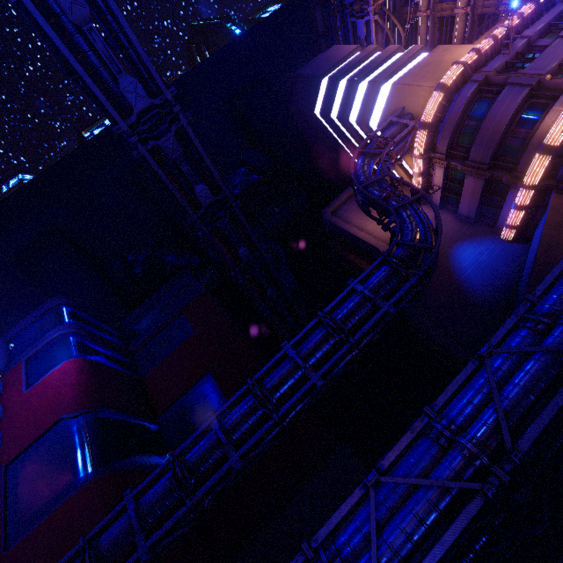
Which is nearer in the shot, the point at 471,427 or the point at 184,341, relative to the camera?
the point at 471,427

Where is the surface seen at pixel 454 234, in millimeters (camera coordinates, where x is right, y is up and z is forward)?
(14219, 3871, 23156)

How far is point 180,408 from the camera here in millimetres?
25953

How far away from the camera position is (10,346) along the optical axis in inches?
1063

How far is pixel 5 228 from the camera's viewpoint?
48125 millimetres

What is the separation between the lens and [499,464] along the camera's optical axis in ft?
23.9

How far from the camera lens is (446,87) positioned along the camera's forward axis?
19375mm

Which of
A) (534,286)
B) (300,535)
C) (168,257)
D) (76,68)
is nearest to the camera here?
(76,68)

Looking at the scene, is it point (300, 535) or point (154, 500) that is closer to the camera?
point (154, 500)

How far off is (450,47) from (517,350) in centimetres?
2737

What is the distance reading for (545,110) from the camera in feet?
53.9

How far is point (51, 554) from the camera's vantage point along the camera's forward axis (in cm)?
1486

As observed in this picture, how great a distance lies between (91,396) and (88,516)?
805 cm

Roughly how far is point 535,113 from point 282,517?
29.6 meters

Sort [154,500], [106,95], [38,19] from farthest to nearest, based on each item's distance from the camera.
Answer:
[154,500], [106,95], [38,19]

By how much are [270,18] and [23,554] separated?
86.9 meters

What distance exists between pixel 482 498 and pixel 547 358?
426cm

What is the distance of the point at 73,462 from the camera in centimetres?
1773

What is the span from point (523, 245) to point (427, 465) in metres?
20.1

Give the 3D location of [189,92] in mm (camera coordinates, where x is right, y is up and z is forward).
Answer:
(-17828, 36595, 54594)

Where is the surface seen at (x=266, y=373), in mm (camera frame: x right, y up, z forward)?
(-1281, -8113, 24844)

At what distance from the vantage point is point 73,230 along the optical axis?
53188 mm
